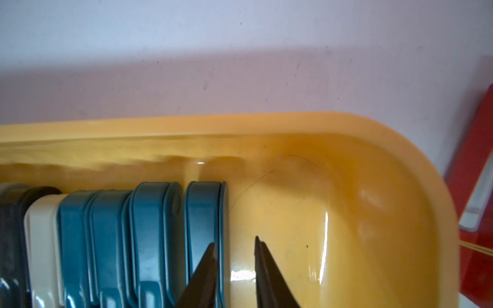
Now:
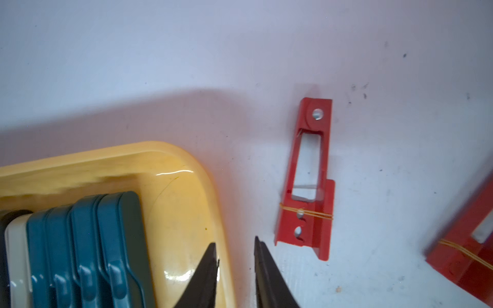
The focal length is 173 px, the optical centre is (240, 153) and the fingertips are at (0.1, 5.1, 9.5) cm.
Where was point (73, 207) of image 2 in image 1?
[131, 195]
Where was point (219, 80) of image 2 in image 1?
[354, 39]
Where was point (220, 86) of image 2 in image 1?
[358, 45]
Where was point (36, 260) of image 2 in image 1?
[71, 264]
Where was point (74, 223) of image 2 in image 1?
[133, 218]
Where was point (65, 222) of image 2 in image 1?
[120, 216]
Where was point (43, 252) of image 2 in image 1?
[83, 254]
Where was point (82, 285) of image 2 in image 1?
[139, 307]
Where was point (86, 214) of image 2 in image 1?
[154, 208]
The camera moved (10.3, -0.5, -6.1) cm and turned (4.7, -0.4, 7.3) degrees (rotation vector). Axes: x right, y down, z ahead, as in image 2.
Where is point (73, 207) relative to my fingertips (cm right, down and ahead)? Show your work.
In image 1: (131, 195)
Lens distortion: small
Without the rotation = (131, 195) rotated by (-4.7, 0.4, -7.3) degrees = (137, 224)
Disparity in x = 137 - 73 = 64 px
Pixels from centre = 137 - 240 = -103 px
Depth = (focal length * move right - pixels from centre * move ahead) / disparity = (173 * 10.3 - (-103) * (-6.1)) / 64 = (1781.9 - 628.3) / 64 = 1153.6 / 64 = 18.0 cm
Right of the camera ~ -17.5 cm
Down from the camera ~ 5.2 cm
From the fingertips = (right, down, depth) - fingertips = (-17.5, 5.2, 18.0) - (0.1, 5.1, 9.5) = (-17.6, 0.1, 8.5) cm
Between the fingers? no
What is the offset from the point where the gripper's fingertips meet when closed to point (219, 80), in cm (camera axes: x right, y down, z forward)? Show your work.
In image 1: (354, 39)
Lens distortion: small
Without the rotation = (354, 39) rotated by (-4.7, 0.4, -7.3) degrees = (336, 45)
Disparity in x = 336 - 219 = 117 px
Pixels from centre = 336 - 240 = 96 px
Depth = (focal length * move right - pixels from centre * move ahead) / disparity = (173 * 10.3 - 96 * (-6.1)) / 117 = (1781.9 - (-585.6)) / 117 = 2367.5 / 117 = 20.2 cm
Right of the camera ~ -2.5 cm
Down from the camera ~ -8.0 cm
From the fingertips = (right, down, depth) - fingertips = (-2.5, -8.0, 20.2) - (0.1, 5.1, 9.5) = (-2.6, -13.1, 10.7) cm
Between the fingers? no
